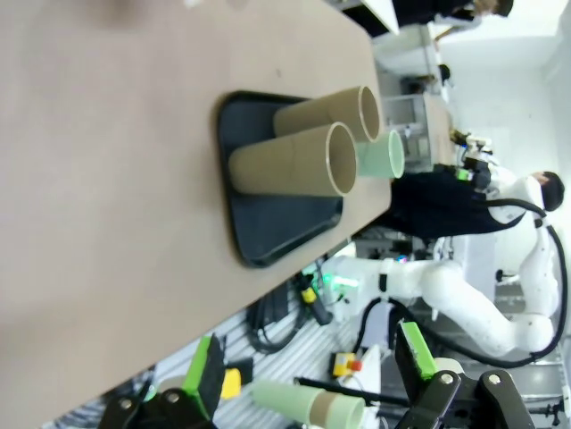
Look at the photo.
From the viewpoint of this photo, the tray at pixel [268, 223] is 51.2 cm away.
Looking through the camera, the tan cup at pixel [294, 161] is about 36.8 cm away.
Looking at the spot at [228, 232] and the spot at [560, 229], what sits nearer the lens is the spot at [228, 232].
